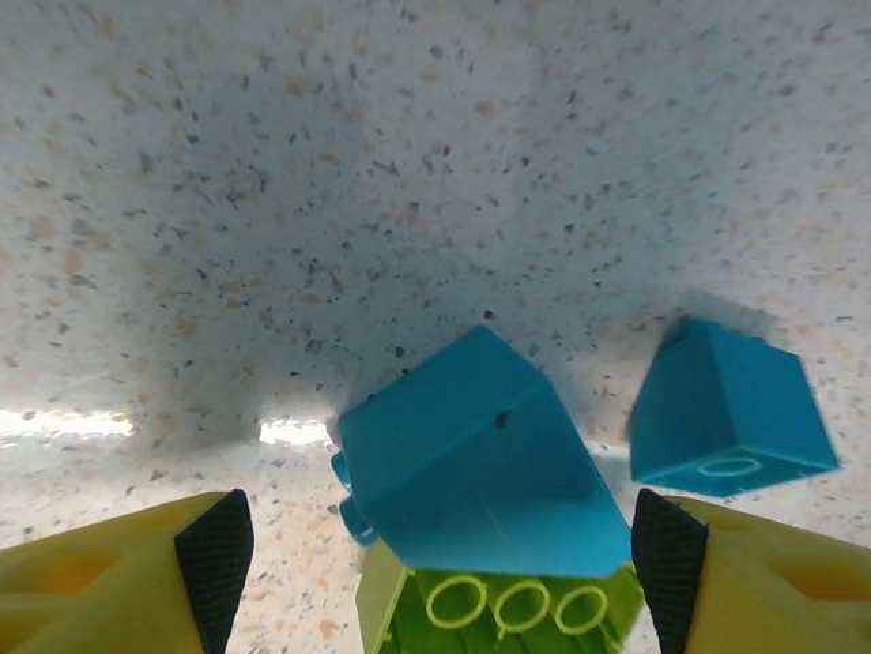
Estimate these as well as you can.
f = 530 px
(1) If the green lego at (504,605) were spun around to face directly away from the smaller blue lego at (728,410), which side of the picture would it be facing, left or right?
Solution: Left.
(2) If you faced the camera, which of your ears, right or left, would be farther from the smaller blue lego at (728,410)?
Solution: Right.
